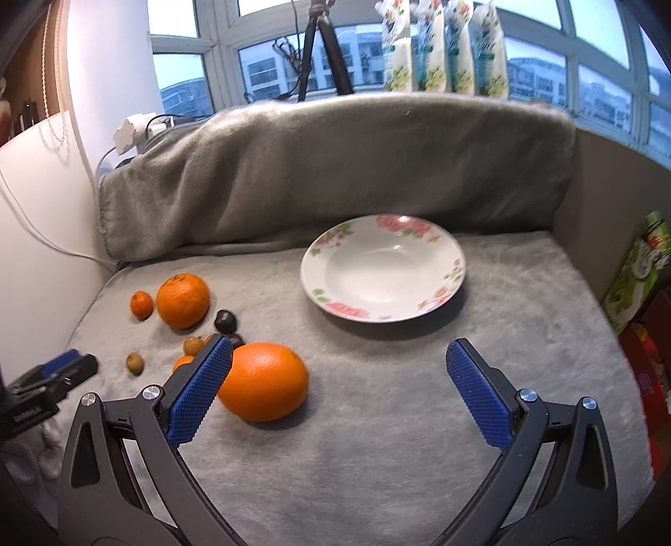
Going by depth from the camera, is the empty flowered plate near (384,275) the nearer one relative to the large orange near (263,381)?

no

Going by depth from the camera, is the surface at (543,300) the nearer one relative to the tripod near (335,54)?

yes

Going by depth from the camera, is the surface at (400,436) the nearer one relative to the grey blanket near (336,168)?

yes

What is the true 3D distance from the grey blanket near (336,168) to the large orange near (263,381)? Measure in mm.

about 247 millimeters

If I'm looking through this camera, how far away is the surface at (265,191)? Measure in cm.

about 31.9 centimeters

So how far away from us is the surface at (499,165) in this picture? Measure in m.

about 0.273 meters

